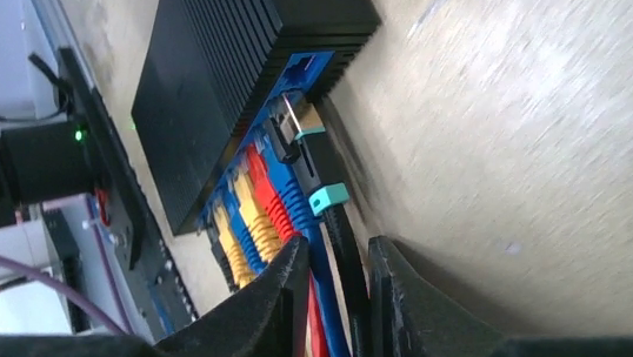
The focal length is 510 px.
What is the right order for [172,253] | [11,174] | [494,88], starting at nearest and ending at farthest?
1. [494,88]
2. [172,253]
3. [11,174]

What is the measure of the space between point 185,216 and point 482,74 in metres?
0.14

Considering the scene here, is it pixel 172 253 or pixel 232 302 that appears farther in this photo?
pixel 172 253

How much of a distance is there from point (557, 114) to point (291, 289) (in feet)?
0.20

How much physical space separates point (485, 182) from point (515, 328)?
0.04m

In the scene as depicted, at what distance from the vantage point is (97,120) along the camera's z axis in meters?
0.42

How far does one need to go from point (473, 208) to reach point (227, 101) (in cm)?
7.8

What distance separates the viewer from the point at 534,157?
103 millimetres

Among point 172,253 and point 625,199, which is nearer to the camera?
point 625,199

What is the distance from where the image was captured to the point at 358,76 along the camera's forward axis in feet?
0.47

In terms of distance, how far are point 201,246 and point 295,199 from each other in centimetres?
15.2

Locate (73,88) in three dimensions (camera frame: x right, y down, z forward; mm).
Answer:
(-203, -75, 440)

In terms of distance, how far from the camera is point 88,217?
535 millimetres

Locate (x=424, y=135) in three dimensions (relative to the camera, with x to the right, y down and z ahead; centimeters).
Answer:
(2.7, -1.1, 12.7)

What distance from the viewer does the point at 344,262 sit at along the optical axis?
141 millimetres

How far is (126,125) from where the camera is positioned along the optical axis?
1.215ft

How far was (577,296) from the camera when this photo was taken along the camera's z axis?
0.330ft

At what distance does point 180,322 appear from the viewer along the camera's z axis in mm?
351

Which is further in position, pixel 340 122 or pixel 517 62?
pixel 340 122

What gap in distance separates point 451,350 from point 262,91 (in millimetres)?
94

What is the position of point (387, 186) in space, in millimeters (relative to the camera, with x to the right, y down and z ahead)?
(20, 2, 144)

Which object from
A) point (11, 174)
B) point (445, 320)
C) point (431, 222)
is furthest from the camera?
point (11, 174)

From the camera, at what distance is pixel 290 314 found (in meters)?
0.10
